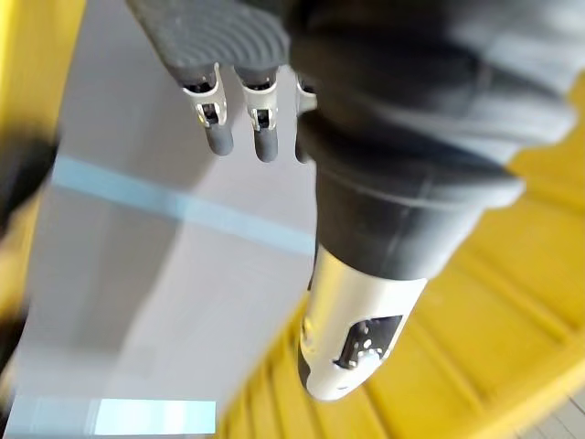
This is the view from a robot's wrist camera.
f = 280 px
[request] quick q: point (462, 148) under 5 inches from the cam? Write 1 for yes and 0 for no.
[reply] 1
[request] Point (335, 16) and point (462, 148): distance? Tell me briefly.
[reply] About 1.8 inches apart.
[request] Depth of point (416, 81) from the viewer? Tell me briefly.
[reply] Looks like 2.4 inches.
